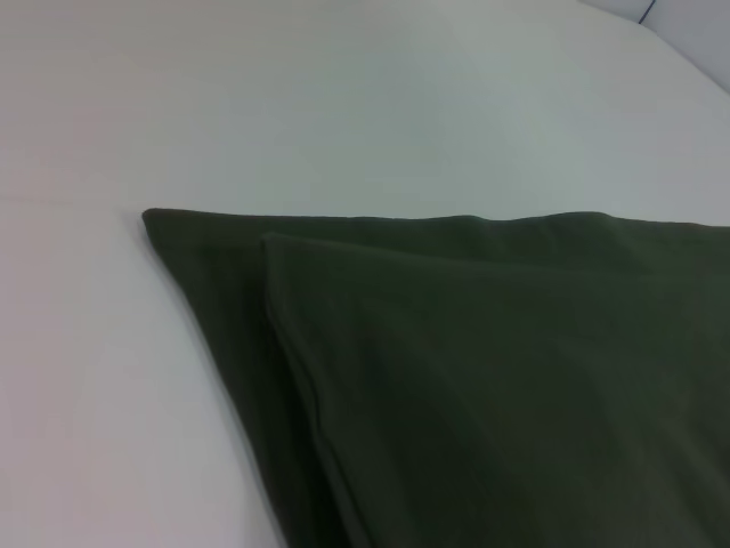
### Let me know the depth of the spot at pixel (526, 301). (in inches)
Approx. 13.7 inches.

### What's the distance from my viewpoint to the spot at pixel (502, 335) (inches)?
Approx. 12.6 inches.

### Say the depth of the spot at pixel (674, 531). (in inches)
Approx. 10.8 inches.

